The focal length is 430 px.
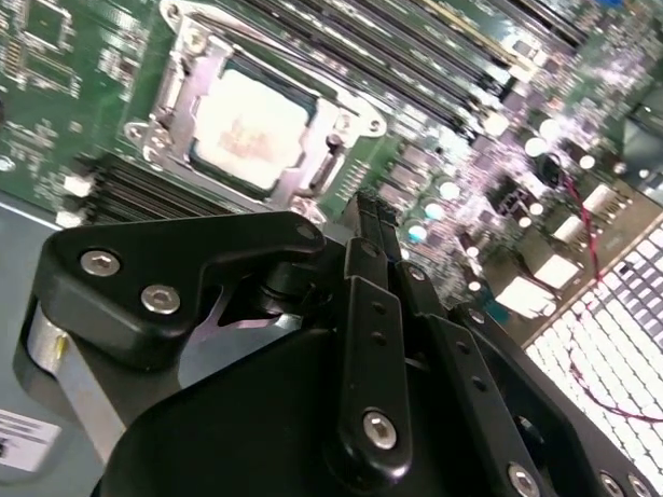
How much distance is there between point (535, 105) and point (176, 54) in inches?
6.02

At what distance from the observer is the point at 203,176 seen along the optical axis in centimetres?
20.4

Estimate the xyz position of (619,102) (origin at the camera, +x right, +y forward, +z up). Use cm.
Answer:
(12.5, 18.3, 6.3)

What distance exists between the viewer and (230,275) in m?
0.094

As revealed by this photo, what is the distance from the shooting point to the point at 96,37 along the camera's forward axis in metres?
0.175

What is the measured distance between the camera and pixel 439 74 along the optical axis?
0.581ft

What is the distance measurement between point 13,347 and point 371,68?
17.8 centimetres

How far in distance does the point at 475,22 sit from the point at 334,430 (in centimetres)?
16.7

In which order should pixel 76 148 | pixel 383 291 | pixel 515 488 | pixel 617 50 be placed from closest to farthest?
pixel 515 488, pixel 383 291, pixel 617 50, pixel 76 148

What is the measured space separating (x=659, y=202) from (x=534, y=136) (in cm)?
5.7

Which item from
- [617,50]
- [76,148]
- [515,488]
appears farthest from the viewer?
[76,148]

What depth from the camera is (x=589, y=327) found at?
18.4cm

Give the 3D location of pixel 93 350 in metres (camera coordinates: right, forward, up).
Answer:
(-0.039, 0.069, -0.017)

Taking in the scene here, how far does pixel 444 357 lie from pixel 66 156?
201 mm

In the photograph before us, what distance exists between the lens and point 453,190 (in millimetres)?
199

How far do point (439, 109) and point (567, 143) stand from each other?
2.47 inches

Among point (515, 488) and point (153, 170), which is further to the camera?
point (153, 170)

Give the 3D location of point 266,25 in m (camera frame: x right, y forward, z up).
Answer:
(-0.026, 0.170, 0.089)

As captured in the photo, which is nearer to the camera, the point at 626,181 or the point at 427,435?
the point at 427,435

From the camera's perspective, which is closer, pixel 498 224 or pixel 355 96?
pixel 355 96

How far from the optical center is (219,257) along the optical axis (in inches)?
3.47

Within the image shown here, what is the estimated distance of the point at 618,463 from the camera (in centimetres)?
8.2

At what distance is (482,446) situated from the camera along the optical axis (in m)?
0.067
